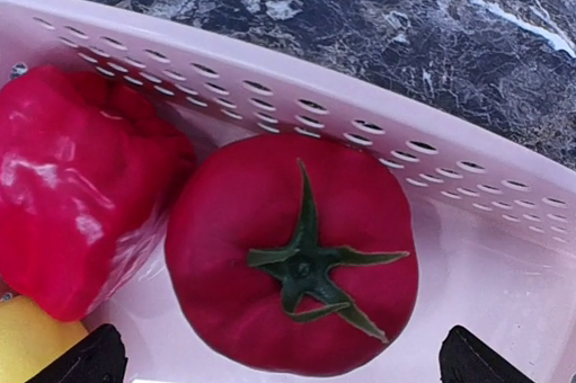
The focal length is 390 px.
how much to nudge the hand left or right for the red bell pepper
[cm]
6.2 cm to the left.

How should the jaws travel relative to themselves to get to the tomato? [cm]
0.2 cm to the right, 2.4 cm up and 1.4 cm forward from the fingertips.

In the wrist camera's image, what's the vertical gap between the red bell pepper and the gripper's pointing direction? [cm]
A correction of 3.5 cm up.

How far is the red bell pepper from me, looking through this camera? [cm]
Estimated at 10.0 cm.

